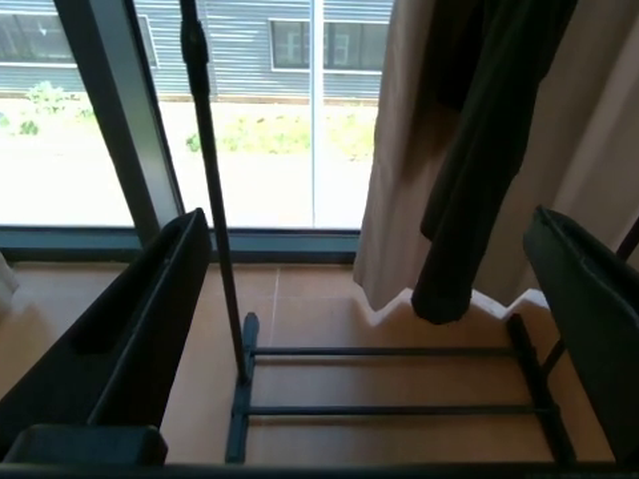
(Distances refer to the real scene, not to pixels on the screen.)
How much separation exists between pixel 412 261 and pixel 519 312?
391 mm

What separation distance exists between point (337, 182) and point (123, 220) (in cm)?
69.4

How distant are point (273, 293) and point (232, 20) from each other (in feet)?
2.459

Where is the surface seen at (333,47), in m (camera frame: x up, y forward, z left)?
(0.467, 1.051, -0.034)

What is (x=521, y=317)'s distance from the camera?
1.235m

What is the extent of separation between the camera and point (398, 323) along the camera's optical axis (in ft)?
4.115

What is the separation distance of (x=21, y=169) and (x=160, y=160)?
442 millimetres

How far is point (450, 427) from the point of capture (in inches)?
40.77

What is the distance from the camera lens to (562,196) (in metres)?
0.993

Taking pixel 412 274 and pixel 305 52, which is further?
pixel 412 274

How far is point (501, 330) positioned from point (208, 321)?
2.796 ft

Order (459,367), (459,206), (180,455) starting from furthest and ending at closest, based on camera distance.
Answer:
(459,367) → (180,455) → (459,206)

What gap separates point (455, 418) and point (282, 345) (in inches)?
19.13

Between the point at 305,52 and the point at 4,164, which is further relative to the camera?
the point at 4,164

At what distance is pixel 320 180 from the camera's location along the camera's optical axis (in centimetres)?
131.9

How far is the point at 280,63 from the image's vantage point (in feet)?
3.524

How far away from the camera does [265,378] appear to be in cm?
113.4

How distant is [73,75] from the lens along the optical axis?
108.8cm

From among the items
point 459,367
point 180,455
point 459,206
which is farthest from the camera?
point 459,367

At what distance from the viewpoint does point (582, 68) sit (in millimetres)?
816

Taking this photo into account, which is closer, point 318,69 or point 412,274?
point 318,69

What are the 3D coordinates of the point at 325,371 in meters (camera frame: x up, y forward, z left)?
(-0.351, 1.146, -0.016)

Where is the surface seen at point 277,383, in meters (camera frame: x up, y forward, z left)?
(-0.374, 1.124, 0.108)
